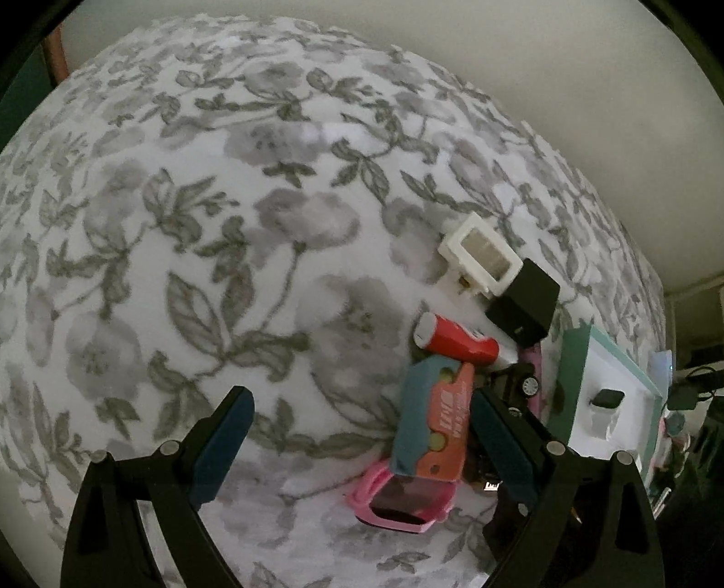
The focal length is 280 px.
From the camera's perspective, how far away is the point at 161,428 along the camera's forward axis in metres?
0.115

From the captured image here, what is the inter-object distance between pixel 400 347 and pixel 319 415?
0.202 feet

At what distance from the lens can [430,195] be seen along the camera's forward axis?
0.666ft

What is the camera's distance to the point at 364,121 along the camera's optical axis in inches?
8.29

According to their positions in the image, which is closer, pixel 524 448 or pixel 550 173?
pixel 524 448

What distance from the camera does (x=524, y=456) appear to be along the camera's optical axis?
0.206 feet

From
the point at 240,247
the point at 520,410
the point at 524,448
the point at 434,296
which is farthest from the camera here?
the point at 434,296

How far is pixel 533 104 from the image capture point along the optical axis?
0.293 m

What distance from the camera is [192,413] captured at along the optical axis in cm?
12.4

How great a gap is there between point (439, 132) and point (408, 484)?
0.289m

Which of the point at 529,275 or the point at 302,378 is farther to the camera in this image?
the point at 529,275

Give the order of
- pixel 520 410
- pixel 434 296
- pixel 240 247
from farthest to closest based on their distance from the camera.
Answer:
1. pixel 434 296
2. pixel 240 247
3. pixel 520 410

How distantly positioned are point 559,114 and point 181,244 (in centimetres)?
49.9

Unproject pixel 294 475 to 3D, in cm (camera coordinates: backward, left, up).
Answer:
(-12.8, 3.7, -10.0)

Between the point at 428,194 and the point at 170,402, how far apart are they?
0.732ft

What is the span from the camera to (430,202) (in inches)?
7.90

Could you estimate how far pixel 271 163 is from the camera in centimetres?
17.8

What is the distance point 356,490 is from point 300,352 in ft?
0.283

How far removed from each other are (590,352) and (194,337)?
329 mm

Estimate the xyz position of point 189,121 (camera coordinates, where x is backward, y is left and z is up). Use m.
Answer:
(-0.174, 0.146, 0.151)

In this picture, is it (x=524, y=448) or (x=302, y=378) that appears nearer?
(x=524, y=448)

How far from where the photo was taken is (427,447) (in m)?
0.122

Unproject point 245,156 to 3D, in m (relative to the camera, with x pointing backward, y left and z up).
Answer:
(-0.174, 0.083, 0.101)
